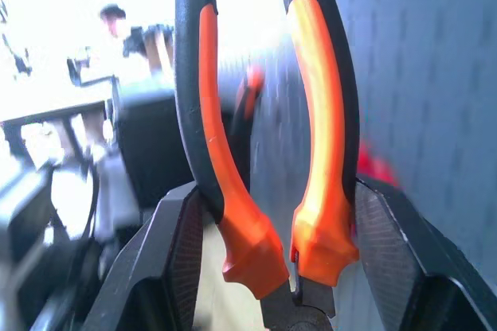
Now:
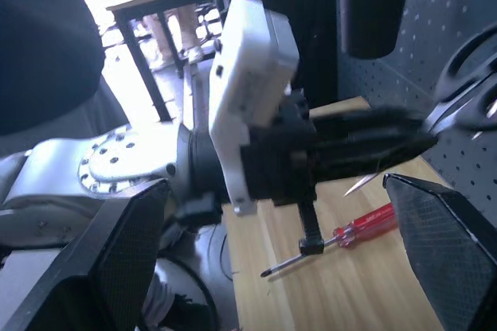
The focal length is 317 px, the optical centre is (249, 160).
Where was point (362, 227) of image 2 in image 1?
out of view
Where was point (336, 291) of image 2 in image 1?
out of view
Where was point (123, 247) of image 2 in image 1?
on the gripper
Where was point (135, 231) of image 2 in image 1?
on the gripper
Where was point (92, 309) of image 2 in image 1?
on the gripper
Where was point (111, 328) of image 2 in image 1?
on the gripper
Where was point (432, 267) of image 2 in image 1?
on the gripper
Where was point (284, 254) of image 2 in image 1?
out of view
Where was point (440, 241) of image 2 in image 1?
on the gripper
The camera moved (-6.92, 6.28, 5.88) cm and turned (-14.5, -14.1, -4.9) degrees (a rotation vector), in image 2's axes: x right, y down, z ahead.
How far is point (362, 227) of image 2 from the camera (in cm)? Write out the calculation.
In image 1: out of view, so can't triangulate
Depth by eye ≈ 35.8 cm
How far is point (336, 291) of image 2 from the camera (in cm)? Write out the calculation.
In image 1: out of view, so can't triangulate
Depth by eye ≈ 31.7 cm
